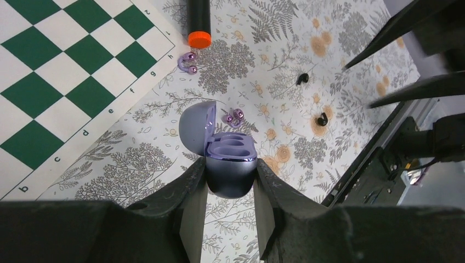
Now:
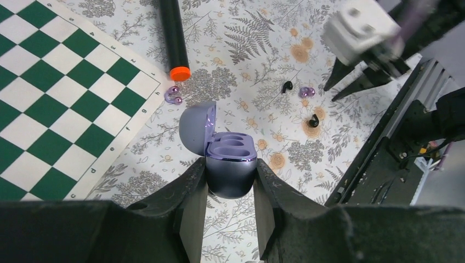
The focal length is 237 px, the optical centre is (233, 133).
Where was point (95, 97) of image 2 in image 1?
[97, 45]
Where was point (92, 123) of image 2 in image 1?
[90, 75]
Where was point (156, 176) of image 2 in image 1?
[157, 150]
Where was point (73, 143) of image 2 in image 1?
[64, 95]
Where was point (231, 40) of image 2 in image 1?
[255, 16]
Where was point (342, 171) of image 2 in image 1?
[340, 175]
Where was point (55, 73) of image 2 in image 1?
[50, 4]
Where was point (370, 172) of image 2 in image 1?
[363, 179]
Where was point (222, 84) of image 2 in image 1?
[240, 62]
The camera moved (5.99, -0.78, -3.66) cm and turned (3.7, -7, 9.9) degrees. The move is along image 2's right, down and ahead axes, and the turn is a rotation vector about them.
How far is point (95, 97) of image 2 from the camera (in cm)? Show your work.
Match in image 1: (97, 45)
Lens distortion: small
Without the rotation = (97, 45) rotated by (-3.7, 7, -9.9) degrees = (125, 87)
Shift in x = 125 - 95 = 30 px
Pixels from centre = 125 - 233 = -108 px
Depth = (focal length * move right - pixels from centre * move ahead) / shift = (237 * 5.99 - (-108) * (-3.66)) / 30 = (1419.63 - 395.28) / 30 = 1024.35 / 30 = 34.1 cm
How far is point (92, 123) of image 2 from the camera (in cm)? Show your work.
Match in image 1: (90, 75)
Lens distortion: small
Without the rotation = (90, 75) rotated by (-3.7, 7, -9.9) degrees = (122, 115)
Shift in x = 122 - 92 = 30 px
Pixels from centre = 122 - 233 = -111 px
Depth = (focal length * move right - pixels from centre * move ahead) / shift = (237 * 5.99 - (-111) * (-3.66)) / 30 = (1419.63 - 406.26) / 30 = 1013.37 / 30 = 33.8 cm
